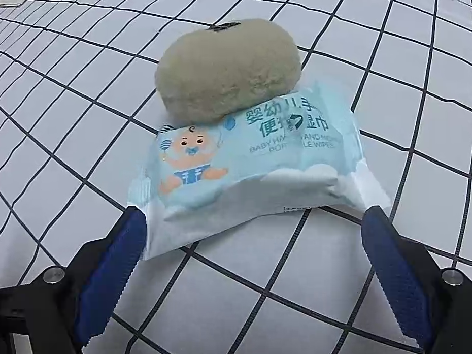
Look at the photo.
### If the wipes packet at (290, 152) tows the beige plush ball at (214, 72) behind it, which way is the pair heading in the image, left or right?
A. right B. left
A

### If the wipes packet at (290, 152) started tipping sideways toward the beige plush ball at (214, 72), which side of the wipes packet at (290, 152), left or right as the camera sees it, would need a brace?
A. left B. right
A

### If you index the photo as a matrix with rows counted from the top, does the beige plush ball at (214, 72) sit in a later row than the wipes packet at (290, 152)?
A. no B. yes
A

